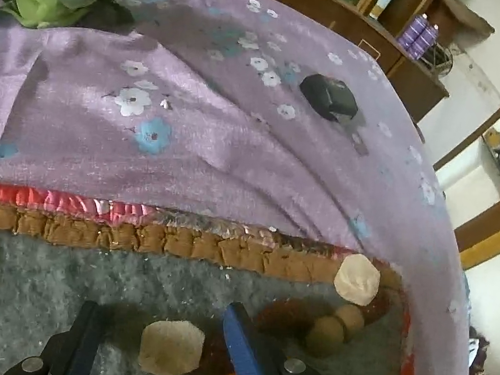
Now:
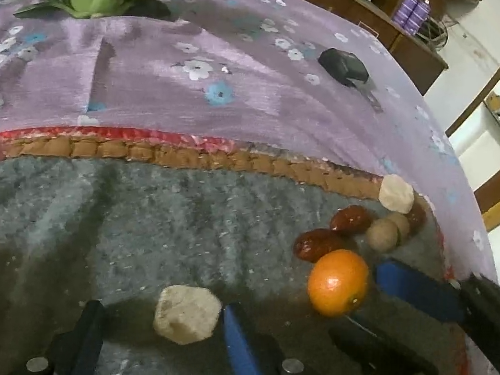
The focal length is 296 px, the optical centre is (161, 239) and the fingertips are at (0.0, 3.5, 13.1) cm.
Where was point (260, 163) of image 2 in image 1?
[175, 241]
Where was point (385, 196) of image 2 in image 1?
[341, 283]
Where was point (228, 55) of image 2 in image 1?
[180, 81]
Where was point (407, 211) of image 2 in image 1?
[366, 304]
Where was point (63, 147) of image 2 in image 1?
out of view
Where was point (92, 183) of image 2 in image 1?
out of view
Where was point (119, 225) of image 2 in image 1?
out of view
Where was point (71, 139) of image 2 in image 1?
out of view
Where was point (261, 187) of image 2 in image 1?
[169, 275]
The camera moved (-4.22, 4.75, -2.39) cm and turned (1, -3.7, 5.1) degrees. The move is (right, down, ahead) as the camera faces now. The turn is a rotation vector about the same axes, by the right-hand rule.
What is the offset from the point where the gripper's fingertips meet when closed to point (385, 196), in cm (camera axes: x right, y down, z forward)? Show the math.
Match in image 1: (341, 283)
Lens distortion: too large to triangulate
Depth by eye ≈ 15.8 cm
Right of the camera ≈ 15.4 cm
Down from the camera ≈ -2.9 cm
Offset = (right, down, depth) - fingertips = (15.4, -2.9, 15.8) - (0.0, 3.5, 13.1) = (15.4, -6.4, 2.7) cm
Would the fingertips close on that exact spot? no
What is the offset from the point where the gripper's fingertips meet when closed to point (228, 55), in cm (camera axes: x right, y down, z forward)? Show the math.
Match in image 1: (180, 81)
Lens distortion: too large to triangulate
Depth by eye ≈ 21.5 cm
Right of the camera ≈ 5.8 cm
Down from the camera ≈ -15.9 cm
Offset = (right, down, depth) - fingertips = (5.8, -15.9, 21.5) - (0.0, 3.5, 13.1) = (5.8, -19.4, 8.4) cm
Would the fingertips close on that exact spot? no
